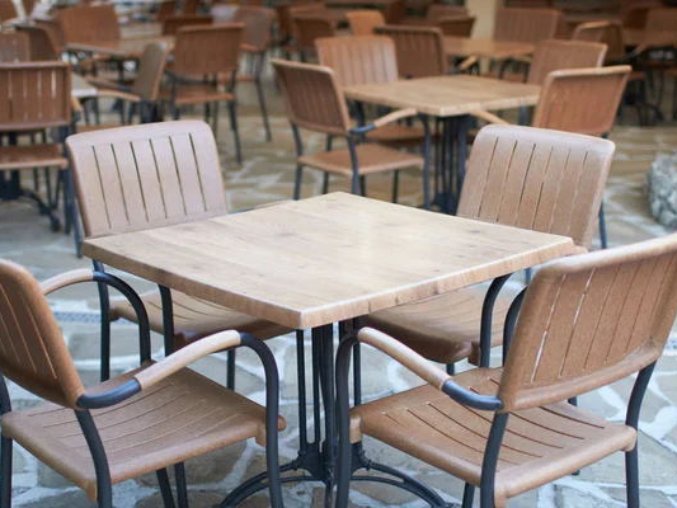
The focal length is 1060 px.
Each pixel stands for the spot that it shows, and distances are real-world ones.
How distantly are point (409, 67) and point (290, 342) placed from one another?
300 centimetres

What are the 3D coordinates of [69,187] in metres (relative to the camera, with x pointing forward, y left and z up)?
(5.24, 1.33, 0.33)

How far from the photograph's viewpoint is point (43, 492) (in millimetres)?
2842

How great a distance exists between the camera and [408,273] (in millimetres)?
2182

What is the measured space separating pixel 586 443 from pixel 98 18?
6.44m

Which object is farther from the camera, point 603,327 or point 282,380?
point 282,380

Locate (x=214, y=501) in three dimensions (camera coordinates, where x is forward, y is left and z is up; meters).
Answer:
(2.81, 0.33, -0.65)

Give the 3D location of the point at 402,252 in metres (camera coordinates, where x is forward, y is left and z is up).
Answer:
(2.36, -0.14, 0.00)

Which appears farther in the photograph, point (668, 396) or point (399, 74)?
point (399, 74)

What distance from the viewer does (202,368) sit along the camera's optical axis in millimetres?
3698

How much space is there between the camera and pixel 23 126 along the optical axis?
4.73 metres

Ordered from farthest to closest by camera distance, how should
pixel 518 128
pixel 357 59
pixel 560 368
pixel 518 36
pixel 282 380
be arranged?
pixel 518 36, pixel 357 59, pixel 282 380, pixel 518 128, pixel 560 368

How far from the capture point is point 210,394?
93.7 inches

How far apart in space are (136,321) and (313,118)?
2.23 m

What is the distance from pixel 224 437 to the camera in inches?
85.5

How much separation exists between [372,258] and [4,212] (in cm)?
408

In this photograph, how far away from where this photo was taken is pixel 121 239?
253 cm

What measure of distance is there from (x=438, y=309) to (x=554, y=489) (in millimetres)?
572

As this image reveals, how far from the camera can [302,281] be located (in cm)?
216

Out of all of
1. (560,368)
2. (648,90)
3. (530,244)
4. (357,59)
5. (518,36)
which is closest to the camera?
(560,368)

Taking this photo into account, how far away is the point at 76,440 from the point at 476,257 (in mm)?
923

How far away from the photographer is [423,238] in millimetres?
2488
